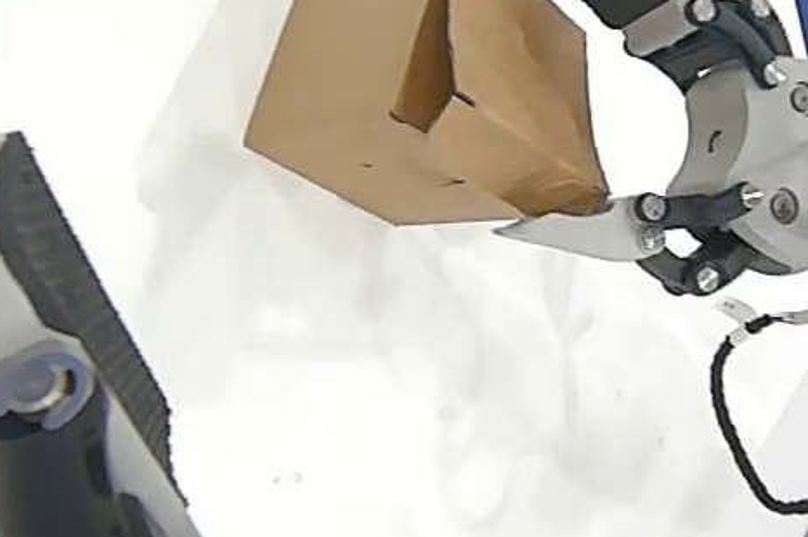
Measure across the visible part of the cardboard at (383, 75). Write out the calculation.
Real size ≈ 11.7 cm
Endpoints: (262, 89), (584, 54)
Size in the image = √((584 - 262)² + (89 - 54)²) = 324 px
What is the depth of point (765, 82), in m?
0.278
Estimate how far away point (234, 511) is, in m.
0.286
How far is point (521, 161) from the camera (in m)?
0.265
